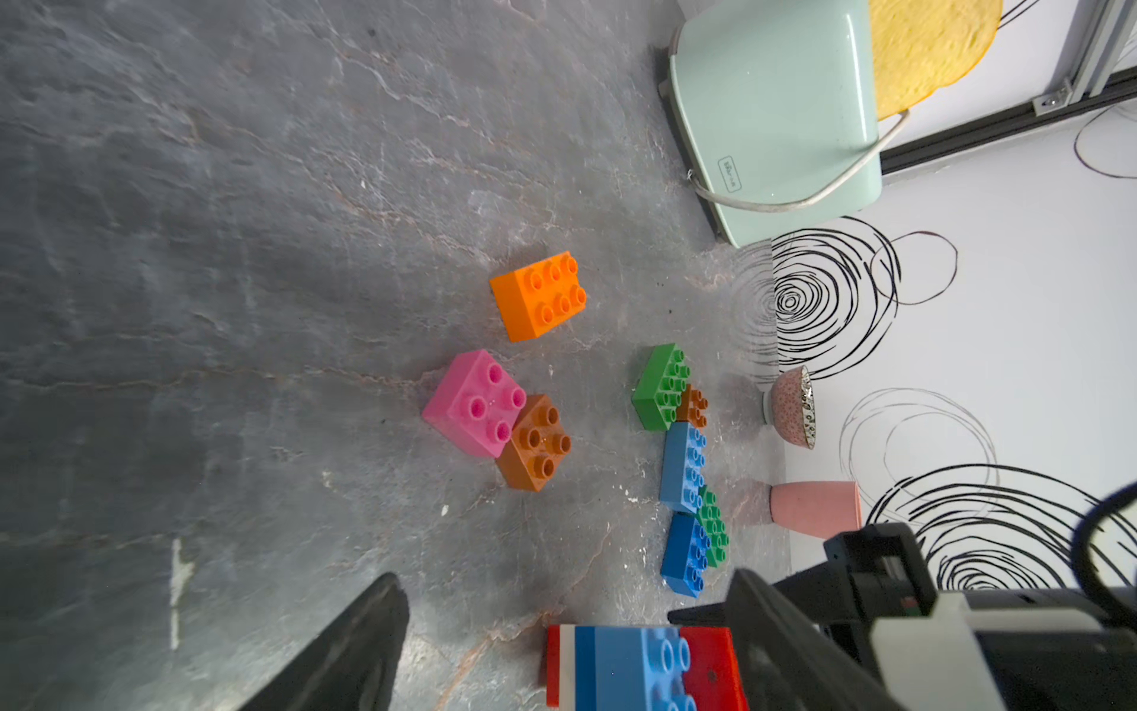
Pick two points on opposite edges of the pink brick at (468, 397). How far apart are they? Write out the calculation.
Real size: about 3.5 cm
Edges: (441, 382), (513, 424)
Size in pixels = sqrt((513 - 441)^2 + (424 - 382)^2) = 83 px
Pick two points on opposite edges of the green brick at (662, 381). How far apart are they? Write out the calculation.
Real size: about 6.8 cm
Edges: (647, 429), (674, 344)
Size in pixels = sqrt((674 - 647)^2 + (429 - 344)^2) = 89 px
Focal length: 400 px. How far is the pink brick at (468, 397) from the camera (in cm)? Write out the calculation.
Depth = focal length * real size / size in pixels = 400 * 3.5 / 83 = 16.9 cm
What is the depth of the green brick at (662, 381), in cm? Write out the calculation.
Depth = focal length * real size / size in pixels = 400 * 6.8 / 89 = 30.6 cm
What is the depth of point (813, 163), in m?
0.382
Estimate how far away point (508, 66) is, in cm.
22.5
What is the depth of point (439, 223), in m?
0.178
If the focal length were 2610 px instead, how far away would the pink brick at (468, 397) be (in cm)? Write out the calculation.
Depth = focal length * real size / size in pixels = 2610 * 3.5 / 83 = 110.1 cm
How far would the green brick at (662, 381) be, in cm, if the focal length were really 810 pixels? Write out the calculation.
Depth = focal length * real size / size in pixels = 810 * 6.8 / 89 = 61.9 cm
